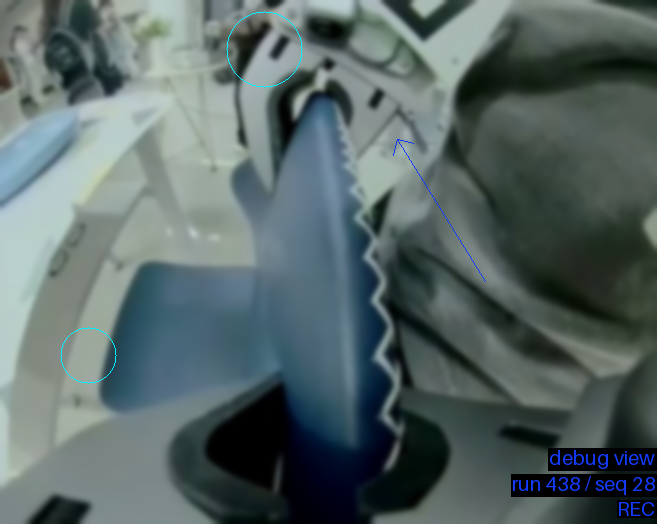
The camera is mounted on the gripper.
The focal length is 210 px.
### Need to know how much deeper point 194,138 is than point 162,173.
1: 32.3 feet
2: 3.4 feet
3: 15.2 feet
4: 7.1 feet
2: 3.4 feet

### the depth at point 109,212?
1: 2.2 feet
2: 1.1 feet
2: 1.1 feet

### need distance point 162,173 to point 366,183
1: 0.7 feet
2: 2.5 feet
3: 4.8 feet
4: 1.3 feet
3: 4.8 feet

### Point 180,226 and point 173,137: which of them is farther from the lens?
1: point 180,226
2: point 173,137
2: point 173,137

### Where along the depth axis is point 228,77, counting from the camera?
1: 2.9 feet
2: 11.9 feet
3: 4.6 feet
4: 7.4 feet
4: 7.4 feet

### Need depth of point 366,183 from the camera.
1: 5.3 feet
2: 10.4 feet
1: 5.3 feet

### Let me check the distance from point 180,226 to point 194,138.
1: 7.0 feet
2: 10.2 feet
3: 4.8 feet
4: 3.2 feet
3: 4.8 feet

